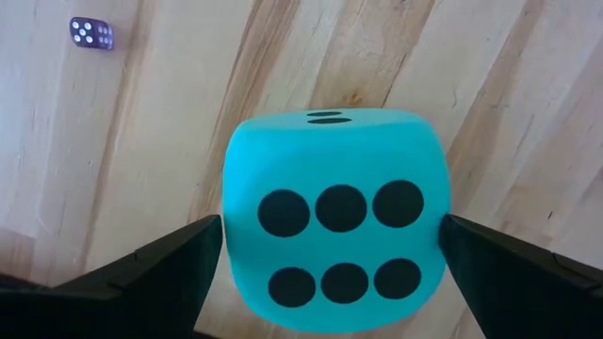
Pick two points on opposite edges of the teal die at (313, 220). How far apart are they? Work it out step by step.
Physical span ≈ 7.1 cm
Endpoints: (224, 220), (439, 220)
Apparent span = 439 − 224 = 215 px
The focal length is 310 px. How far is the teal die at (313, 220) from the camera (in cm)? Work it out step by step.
Distance from the camera = focal length × physical span ÷ apparent span = 310 × 7.1 ÷ 215 = 10.2 cm
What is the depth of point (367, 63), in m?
0.161
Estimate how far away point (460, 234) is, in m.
0.094
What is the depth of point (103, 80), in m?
0.164
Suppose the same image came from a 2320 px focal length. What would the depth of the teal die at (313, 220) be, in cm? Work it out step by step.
Distance from the camera = focal length × physical span ÷ apparent span = 2320 × 7.1 ÷ 215 = 76.6 cm
